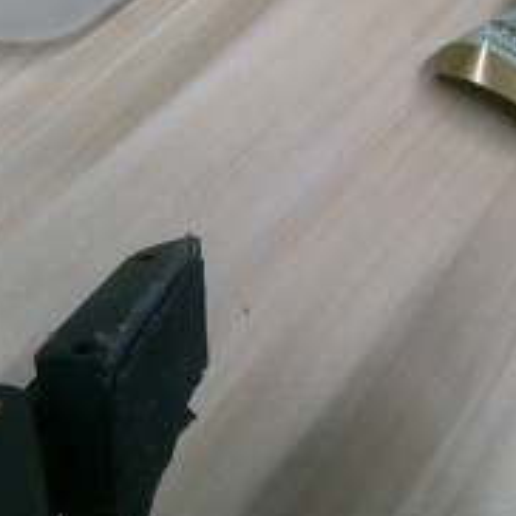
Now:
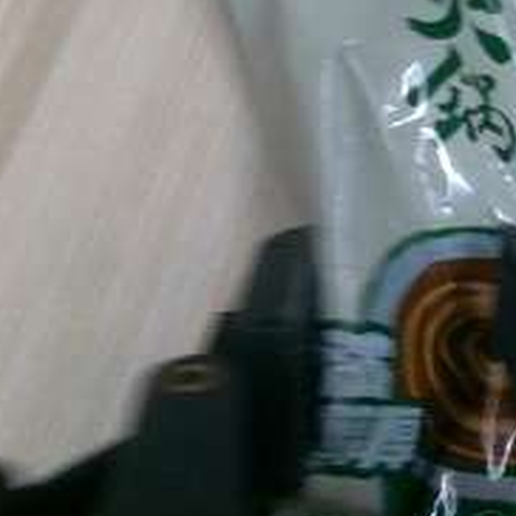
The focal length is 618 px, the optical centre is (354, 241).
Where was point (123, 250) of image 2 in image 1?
out of view
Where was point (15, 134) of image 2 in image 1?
out of view
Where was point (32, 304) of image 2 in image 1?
out of view
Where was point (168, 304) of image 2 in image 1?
out of view
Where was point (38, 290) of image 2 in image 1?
out of view
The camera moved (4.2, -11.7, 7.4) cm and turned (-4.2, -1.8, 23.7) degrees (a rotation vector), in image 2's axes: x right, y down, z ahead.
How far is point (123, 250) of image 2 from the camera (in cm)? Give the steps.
Match in image 1: out of view, so can't triangulate
Estimated depth ~ 11.8 cm
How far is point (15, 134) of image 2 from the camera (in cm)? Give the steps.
Match in image 1: out of view, so can't triangulate
Estimated depth ~ 12.7 cm
